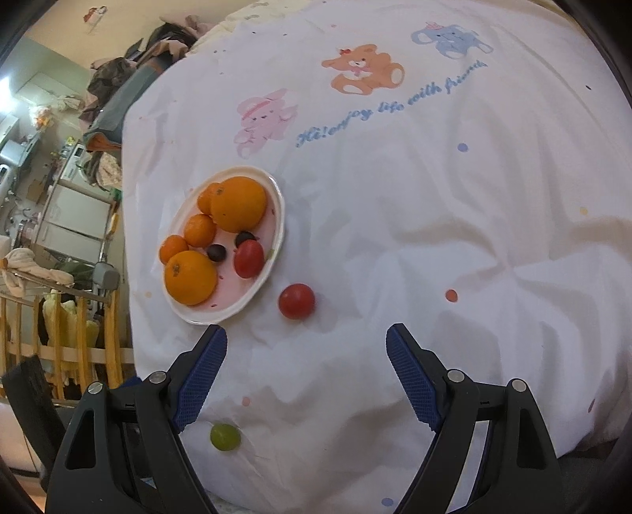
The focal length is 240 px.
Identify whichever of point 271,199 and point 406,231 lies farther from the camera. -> point 271,199
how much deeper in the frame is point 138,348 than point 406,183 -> 9.7 centimetres
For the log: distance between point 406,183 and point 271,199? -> 14.1 centimetres
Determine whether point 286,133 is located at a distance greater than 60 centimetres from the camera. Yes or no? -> no
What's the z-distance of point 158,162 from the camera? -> 40.8 centimetres
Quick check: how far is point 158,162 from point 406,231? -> 48.4 centimetres
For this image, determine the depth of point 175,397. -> 6.3 centimetres
